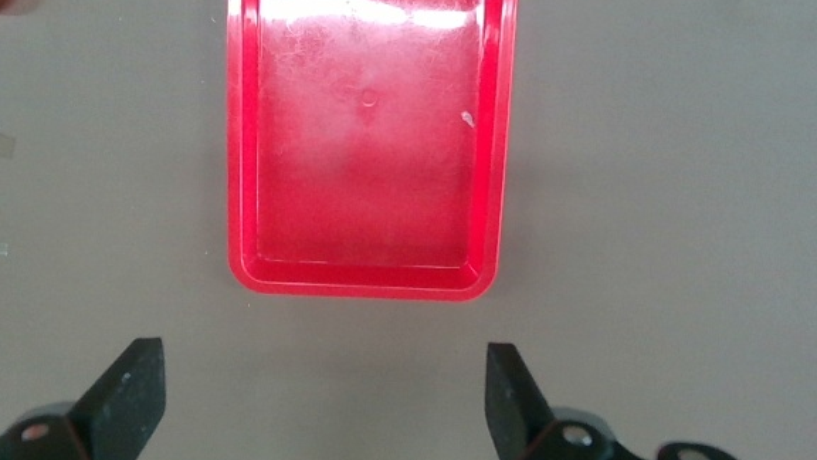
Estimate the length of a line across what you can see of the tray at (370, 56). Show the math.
Real size ≈ 26.3 cm
Edge pixels: (228, 117), (506, 126)
Size in pixels = √((506 − 228)² + (126 − 117)²) = 278 px
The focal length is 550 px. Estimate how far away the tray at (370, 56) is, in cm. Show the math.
Distance from the camera = focal length × real size / size in pixels = 550 × 26.3 / 278 = 52.0 cm
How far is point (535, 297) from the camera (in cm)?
57.2
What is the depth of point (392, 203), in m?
0.558
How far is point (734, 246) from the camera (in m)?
0.558
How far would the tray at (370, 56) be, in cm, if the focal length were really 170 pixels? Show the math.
Distance from the camera = focal length × real size / size in pixels = 170 × 26.3 / 278 = 16.1 cm
